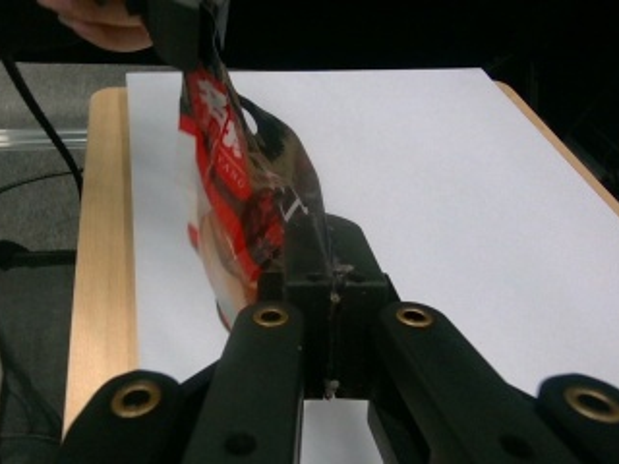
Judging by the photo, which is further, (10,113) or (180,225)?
(10,113)

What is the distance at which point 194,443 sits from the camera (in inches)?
1.83

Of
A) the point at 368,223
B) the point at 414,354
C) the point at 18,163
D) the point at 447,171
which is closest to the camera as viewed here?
the point at 414,354

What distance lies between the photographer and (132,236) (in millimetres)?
368

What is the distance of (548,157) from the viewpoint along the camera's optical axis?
52.6 centimetres

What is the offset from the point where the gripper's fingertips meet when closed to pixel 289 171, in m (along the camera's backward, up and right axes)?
(-0.014, 0.025, -0.006)

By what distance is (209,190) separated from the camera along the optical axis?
0.130 meters

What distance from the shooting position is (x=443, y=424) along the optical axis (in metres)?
0.053

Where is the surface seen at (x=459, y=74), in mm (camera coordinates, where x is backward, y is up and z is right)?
(-621, 227, 214)

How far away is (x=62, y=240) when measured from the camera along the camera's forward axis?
42.07 inches

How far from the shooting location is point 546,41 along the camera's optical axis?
4.796ft

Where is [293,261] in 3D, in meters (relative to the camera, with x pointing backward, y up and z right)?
(-0.087, -0.006, -0.004)

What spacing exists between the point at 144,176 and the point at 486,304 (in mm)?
332

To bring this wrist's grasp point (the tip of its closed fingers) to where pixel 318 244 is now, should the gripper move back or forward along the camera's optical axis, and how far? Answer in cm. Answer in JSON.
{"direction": "back", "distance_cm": 1.8}

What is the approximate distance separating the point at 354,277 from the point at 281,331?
0.068 ft

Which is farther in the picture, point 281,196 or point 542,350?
point 542,350

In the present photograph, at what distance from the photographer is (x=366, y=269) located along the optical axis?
3.38 inches

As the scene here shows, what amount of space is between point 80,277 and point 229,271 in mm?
262

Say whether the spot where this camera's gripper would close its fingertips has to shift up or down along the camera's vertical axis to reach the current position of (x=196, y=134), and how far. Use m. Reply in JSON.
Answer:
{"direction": "up", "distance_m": 0.036}

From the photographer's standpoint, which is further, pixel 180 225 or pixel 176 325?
pixel 180 225

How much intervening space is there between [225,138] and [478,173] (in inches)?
16.74

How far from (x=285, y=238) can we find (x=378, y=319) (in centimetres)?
3.3

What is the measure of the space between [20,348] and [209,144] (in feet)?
1.038

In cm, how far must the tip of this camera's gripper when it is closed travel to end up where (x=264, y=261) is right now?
1.3

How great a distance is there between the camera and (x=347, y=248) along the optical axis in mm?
95

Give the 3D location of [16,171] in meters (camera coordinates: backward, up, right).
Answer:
(-1.187, 0.183, -0.878)

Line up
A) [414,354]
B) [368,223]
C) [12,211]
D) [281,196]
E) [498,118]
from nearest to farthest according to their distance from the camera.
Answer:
1. [414,354]
2. [281,196]
3. [368,223]
4. [498,118]
5. [12,211]
